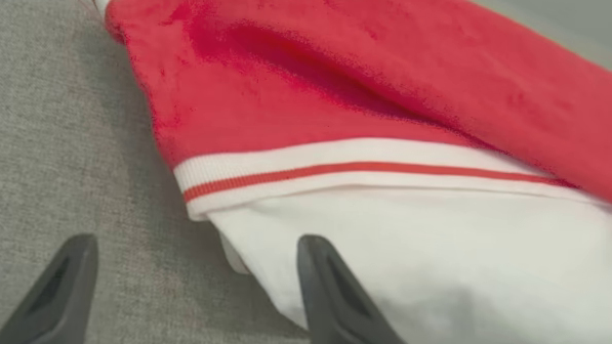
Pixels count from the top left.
Relative to the camera, is the surface at (487,145) farther off than the surface at (128,340)? (Y/N)
Answer:
Y
Find which of the surface at (353,334) and the surface at (389,256) lies farther from the camera.
Answer:
I think the surface at (389,256).
I need to know which is nearer the camera, the surface at (247,200) or the surface at (434,136).
Answer:
That would be the surface at (247,200).
What's the distance to the surface at (210,238) from the camera position? Round it.
Answer:
Its depth is about 16 cm.
Distance of the surface at (434,136) relative to the surface at (389,256)? Round it.
Answer:
Roughly 5 cm in a straight line.
Find the distance between the surface at (487,145) and the surface at (353,334). Round it.
Answer:
approx 11 cm
The surface at (128,340) is how far from the surface at (247,200)? Round it.
Answer:
My estimate is 5 cm.
